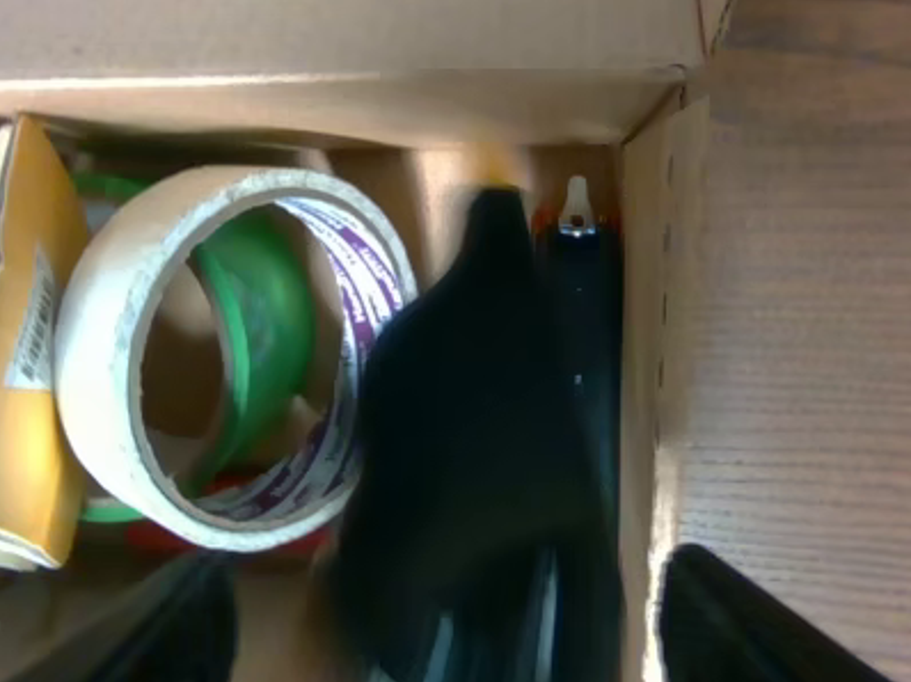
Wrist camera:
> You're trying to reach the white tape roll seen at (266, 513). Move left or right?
Left, no doubt.
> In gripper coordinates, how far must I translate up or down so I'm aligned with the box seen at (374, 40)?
The up/down offset of the box seen at (374, 40) from the tool axis, in the gripper's frame, is 64 mm up.
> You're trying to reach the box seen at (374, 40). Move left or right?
Left, no doubt.
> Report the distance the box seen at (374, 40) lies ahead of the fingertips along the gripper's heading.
About 54 mm, forward only.
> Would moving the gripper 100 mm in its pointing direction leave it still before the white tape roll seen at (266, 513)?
No.
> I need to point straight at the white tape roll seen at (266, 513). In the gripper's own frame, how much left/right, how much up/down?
It's 45 mm to the left and 46 mm down in the gripper's frame.
